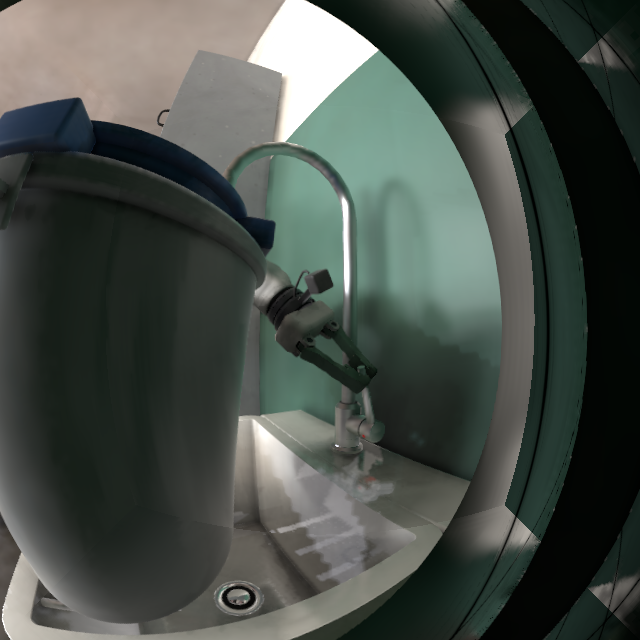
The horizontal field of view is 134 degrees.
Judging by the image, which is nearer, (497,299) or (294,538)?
(497,299)

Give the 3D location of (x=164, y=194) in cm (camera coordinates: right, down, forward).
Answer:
(-6.3, -5.1, 9.0)

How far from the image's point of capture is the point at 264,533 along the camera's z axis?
1.639ft

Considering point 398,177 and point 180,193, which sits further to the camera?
point 398,177

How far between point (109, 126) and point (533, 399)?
154mm

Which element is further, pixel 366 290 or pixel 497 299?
pixel 366 290

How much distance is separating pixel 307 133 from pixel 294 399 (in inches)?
30.80

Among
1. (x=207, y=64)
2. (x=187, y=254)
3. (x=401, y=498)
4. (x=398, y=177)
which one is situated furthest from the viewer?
(x=207, y=64)

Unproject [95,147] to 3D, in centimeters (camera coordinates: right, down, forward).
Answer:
(-10.0, -7.7, 7.5)

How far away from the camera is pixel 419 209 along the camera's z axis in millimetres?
379

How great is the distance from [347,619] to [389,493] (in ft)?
0.588

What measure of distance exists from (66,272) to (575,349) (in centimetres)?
18.2

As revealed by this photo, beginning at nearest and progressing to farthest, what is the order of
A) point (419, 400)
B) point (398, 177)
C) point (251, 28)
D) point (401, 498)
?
1. point (401, 498)
2. point (419, 400)
3. point (398, 177)
4. point (251, 28)

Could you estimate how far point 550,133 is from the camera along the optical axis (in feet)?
0.620

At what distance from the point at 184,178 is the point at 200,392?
11.2cm

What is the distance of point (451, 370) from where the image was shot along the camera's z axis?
13.04 inches

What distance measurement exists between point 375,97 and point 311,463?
715 millimetres

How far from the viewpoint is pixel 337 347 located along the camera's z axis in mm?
549

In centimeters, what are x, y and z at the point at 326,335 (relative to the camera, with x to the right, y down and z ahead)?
(0.9, 2.3, 39.8)

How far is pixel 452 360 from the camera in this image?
0.331 meters

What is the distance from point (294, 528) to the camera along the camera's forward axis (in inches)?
15.49

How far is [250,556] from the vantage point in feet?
1.355

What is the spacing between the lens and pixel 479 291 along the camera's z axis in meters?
0.300
